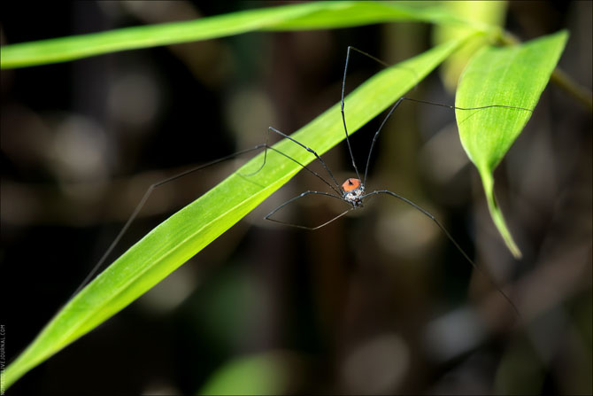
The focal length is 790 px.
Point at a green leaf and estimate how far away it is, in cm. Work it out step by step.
Position in the image: (504, 89)
Opposite edges: (508, 247), (519, 45)
Apparent span = sqrt((519 - 508)^2 + (247 - 45)^2) = 202 px
Physical span ≈ 3.4 cm
Distance from the camera = focal length * physical span / apparent span = 790 * 3.4 / 202 = 13.3 cm
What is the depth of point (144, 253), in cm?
12.3
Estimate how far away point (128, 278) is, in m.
0.120
